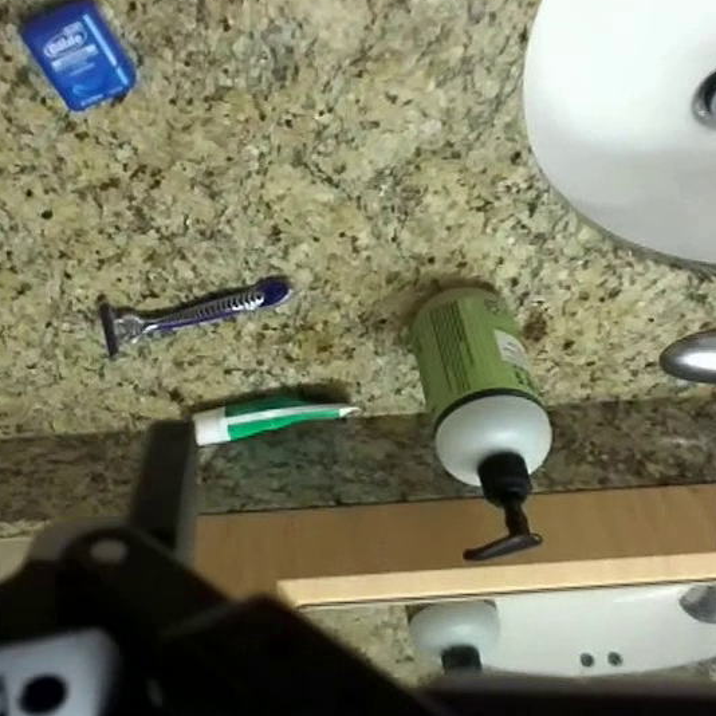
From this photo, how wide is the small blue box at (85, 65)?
0.040 m
